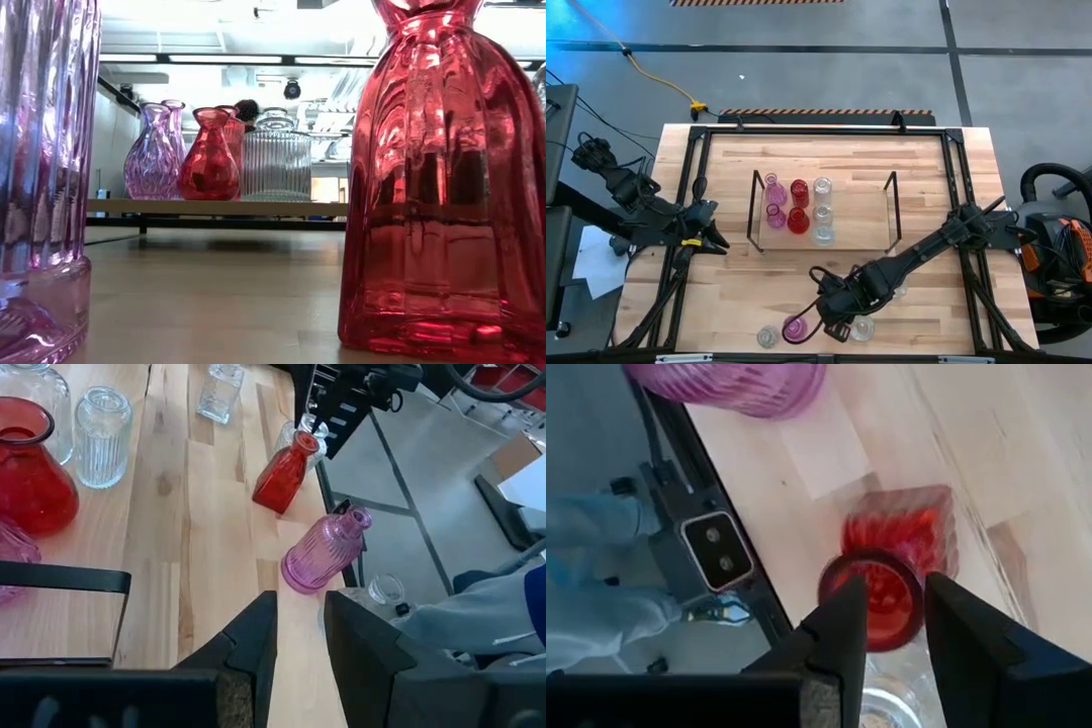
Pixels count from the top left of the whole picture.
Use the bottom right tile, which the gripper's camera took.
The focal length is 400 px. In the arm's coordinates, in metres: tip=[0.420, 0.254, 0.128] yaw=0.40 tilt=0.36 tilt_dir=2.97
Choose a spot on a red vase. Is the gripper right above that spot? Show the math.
Red vase: at (885, 566)
Where the gripper would land: (923, 550)
Error right in the image ≈ -0.008 m
Error up in the image ≈ 0.001 m
Image right, in the arm's axes = (cos(yaw), sin(yaw)) = (cos(0.40), sin(0.40)) = (0.921, 0.389)
Image up, in the arm's axes = (-sin(yaw), cos(yaw)) = (-0.389, 0.921)
Move = error right · image right + error up · image up = -0.008 · (0.921, 0.389) + 0.001 · (-0.389, 0.921) = (-0.008, -0.002) m
New position = tip + move = (0.420, 0.254) + (-0.008, -0.002) = (0.412, 0.252) m
Distance to move = √((-0.008)² + (-0.002)²) = 0.008 m
Lined up (within 0.02 m)? 0.008 < 0.02, so yes
